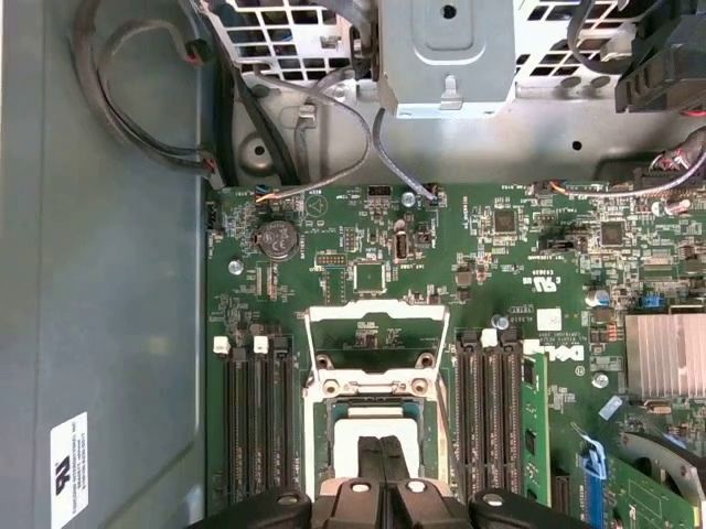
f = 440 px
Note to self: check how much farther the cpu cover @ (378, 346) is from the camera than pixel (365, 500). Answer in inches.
5.2in
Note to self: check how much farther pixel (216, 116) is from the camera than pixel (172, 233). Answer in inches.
2.0in
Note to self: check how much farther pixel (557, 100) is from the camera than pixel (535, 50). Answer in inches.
1.4in
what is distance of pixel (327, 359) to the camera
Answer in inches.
9.1in
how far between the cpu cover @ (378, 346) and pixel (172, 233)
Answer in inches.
4.6in
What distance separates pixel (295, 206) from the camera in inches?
9.4in
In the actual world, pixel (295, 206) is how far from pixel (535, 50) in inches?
5.8in
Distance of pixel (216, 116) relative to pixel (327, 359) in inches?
6.1in
